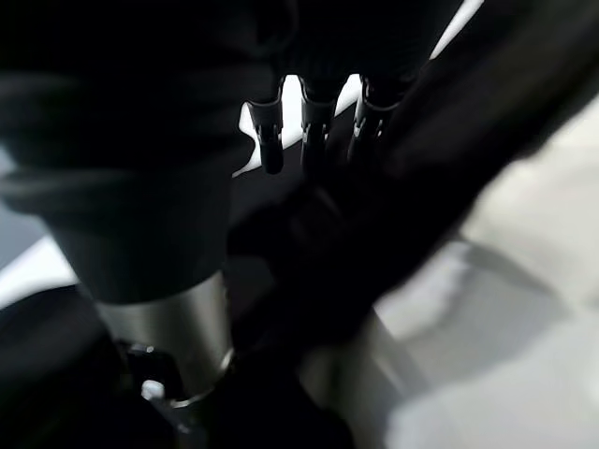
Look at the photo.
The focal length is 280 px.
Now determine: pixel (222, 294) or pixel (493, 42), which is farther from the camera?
pixel (493, 42)
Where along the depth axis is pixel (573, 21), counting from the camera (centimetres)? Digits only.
16.7
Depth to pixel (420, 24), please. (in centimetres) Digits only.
6.3
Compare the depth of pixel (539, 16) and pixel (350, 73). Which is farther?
pixel (539, 16)
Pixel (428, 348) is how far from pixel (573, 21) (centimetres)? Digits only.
22.1
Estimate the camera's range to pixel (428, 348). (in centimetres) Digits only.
16.0
